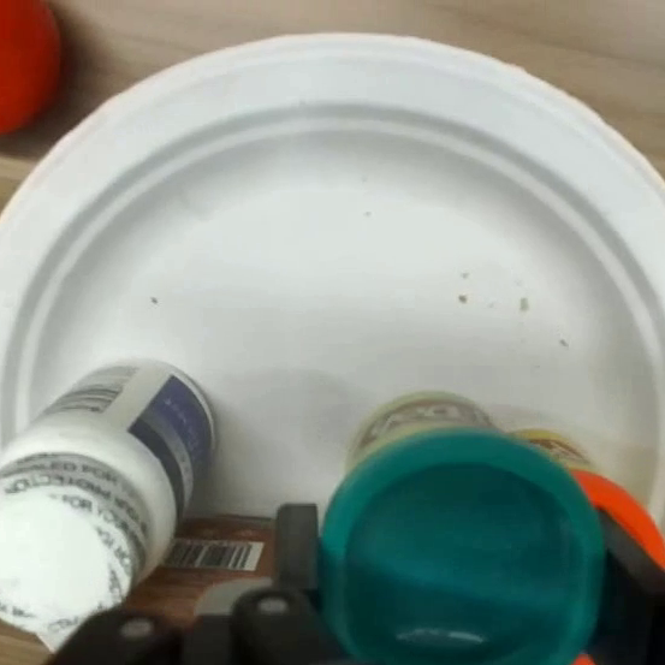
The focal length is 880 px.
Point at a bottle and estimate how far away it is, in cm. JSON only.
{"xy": [100, 481], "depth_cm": 19.2}
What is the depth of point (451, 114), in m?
0.208
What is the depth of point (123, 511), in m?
0.191
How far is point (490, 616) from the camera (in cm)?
15.4
